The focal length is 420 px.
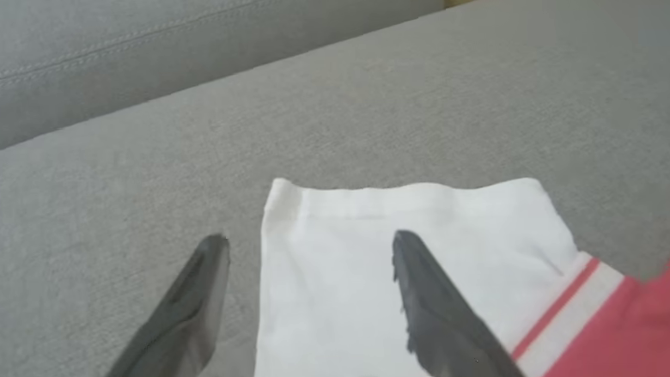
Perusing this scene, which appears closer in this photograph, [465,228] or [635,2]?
[465,228]

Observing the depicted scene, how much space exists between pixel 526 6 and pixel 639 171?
182 mm

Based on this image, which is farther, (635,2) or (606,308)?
(635,2)

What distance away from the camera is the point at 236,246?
7.41 inches

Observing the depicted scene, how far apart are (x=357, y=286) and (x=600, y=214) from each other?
4.98 inches

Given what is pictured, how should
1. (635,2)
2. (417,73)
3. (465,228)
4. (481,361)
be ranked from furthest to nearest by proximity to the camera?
1. (635,2)
2. (417,73)
3. (465,228)
4. (481,361)

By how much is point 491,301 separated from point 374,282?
0.155 feet

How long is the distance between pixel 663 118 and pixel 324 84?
0.202 m

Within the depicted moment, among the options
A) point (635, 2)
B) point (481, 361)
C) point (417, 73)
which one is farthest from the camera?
point (635, 2)

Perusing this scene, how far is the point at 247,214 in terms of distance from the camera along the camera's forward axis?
0.201 metres

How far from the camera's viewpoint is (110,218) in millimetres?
199

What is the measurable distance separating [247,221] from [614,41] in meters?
0.292

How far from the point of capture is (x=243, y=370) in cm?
15.6

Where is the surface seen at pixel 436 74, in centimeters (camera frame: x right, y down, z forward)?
(6.5, -7.3, 27.9)

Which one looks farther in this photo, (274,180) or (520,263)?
(274,180)

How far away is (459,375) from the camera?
0.070 m

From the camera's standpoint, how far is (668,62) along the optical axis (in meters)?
0.295

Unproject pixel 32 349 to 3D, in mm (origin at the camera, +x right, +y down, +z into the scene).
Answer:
(-122, 65, 156)

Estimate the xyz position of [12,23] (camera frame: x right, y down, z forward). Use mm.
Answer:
(-274, -141, 340)

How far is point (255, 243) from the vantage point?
0.624ft

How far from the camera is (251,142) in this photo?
0.773ft

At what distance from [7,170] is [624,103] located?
36.2 centimetres

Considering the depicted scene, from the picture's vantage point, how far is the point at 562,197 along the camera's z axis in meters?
0.213
